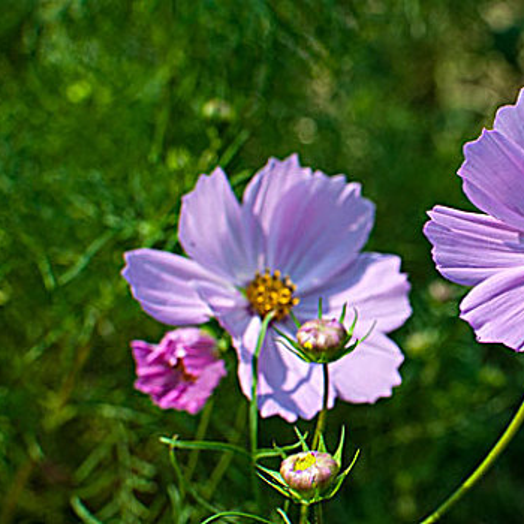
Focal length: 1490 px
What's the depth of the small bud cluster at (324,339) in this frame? 28.6 cm
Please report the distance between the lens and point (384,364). 33.0 cm
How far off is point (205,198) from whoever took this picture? 33.0 cm
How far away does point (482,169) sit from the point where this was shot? 29.6 cm
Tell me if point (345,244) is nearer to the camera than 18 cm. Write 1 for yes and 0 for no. 0
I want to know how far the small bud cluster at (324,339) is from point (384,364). 4.6 cm
